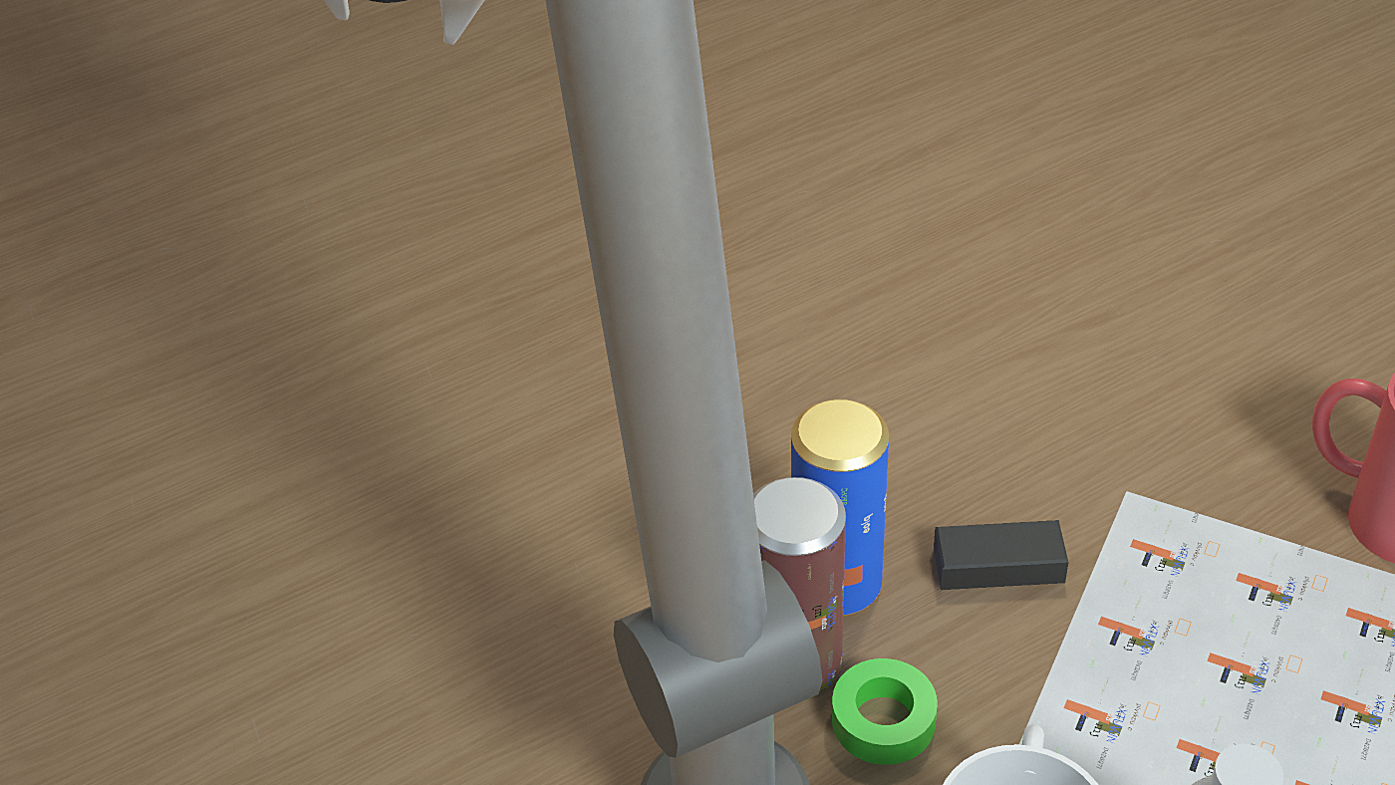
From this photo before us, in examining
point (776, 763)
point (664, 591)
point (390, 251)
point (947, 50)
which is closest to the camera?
point (664, 591)

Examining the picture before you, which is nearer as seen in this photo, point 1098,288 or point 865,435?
point 865,435

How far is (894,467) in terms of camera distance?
1162 mm

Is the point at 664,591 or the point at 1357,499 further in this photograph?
the point at 1357,499

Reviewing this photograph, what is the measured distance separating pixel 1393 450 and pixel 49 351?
868mm

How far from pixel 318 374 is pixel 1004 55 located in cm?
60.1

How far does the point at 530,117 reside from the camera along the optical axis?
143.2 cm

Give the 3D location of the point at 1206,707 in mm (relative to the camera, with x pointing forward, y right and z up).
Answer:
(1027, 282, -175)

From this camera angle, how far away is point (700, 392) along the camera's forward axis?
0.748m

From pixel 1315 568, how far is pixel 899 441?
0.261m

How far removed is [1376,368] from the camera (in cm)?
120.6

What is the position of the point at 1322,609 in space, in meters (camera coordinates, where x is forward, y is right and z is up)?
(1.071, 0.362, -0.125)

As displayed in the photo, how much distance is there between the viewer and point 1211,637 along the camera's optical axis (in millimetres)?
1060

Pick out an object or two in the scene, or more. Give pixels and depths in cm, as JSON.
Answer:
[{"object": "mug", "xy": [1370, 474], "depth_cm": 107.5}, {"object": "block", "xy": [1000, 555], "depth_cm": 108.0}]

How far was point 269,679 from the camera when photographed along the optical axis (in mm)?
1066

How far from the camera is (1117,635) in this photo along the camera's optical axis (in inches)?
41.89

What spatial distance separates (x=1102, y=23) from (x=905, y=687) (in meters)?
0.686

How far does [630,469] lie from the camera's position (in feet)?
2.585
